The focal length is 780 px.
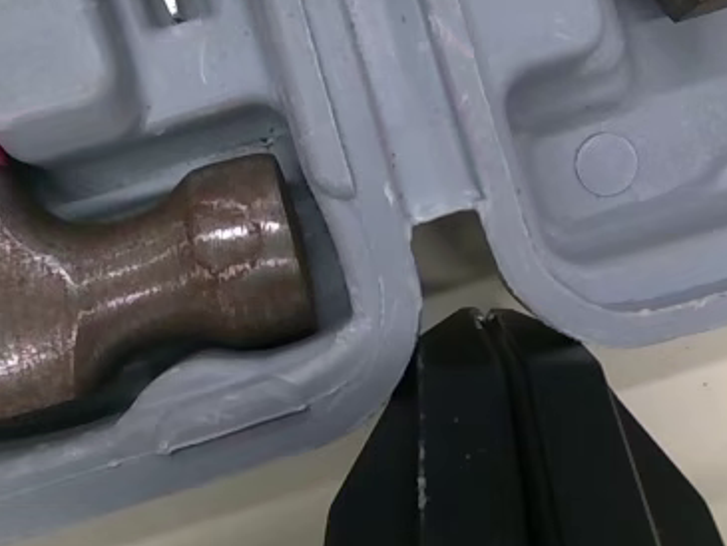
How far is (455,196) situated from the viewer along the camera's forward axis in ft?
0.269

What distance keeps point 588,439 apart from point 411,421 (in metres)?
0.017

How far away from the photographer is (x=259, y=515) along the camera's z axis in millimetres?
96

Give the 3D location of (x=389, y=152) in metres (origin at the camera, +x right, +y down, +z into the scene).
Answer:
(0.003, -0.012, 0.081)

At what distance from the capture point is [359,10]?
81 millimetres

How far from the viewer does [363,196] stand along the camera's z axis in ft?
0.259

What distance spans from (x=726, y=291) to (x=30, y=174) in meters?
0.078

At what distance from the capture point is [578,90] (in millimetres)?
85

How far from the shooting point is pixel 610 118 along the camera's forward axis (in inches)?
3.40

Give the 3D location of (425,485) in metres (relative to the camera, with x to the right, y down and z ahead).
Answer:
(0.005, 0.018, 0.065)

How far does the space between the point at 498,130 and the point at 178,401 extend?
43mm

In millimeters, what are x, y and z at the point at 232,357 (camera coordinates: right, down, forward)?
(-13, 9, 80)

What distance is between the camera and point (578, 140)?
0.282ft

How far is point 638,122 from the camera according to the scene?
0.087m

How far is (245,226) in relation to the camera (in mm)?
81

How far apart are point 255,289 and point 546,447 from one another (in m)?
0.033

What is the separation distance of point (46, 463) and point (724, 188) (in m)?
0.079

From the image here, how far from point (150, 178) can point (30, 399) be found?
0.028 meters
